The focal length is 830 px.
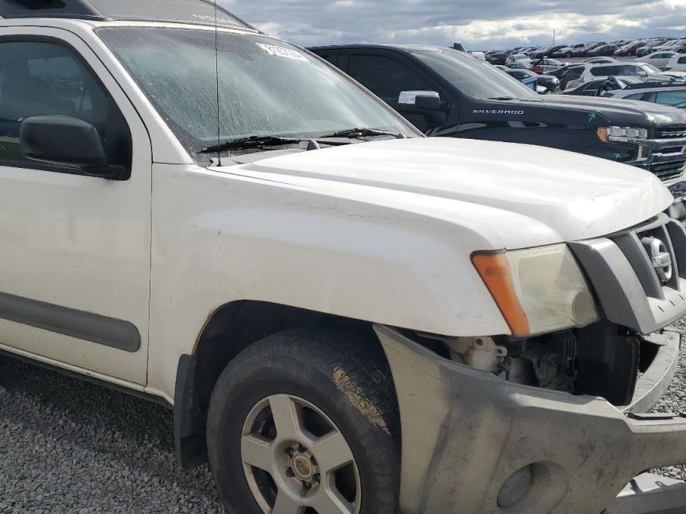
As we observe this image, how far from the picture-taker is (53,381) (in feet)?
14.9

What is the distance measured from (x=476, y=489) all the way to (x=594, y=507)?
0.36 meters

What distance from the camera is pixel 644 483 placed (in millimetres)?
2861

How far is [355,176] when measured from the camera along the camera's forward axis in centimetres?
273

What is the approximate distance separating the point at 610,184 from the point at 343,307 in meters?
1.11

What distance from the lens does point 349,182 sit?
2658 millimetres

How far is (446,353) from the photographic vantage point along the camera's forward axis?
8.04 feet

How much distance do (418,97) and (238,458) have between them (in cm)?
420

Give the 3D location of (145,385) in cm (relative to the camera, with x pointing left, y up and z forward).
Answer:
(75, -48, 310)

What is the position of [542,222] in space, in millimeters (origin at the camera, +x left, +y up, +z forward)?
(-568, 100, 2444)

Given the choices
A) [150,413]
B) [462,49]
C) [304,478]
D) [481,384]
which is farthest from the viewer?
[462,49]

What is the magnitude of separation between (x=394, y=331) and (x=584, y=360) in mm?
664

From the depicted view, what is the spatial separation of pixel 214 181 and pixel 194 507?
134 centimetres

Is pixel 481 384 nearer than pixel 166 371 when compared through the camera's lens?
Yes

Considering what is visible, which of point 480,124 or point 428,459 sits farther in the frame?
point 480,124

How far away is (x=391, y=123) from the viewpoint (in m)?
4.04

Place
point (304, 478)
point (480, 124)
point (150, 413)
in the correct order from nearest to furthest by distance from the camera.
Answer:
1. point (304, 478)
2. point (150, 413)
3. point (480, 124)

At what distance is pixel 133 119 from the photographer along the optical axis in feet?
9.74

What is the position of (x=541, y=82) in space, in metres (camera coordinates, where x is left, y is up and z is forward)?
(-6.68, 5.91, 28.87)

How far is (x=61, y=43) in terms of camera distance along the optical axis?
3.27 metres

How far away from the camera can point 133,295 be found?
2998mm

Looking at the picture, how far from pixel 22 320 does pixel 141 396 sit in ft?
2.16

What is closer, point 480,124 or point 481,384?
point 481,384
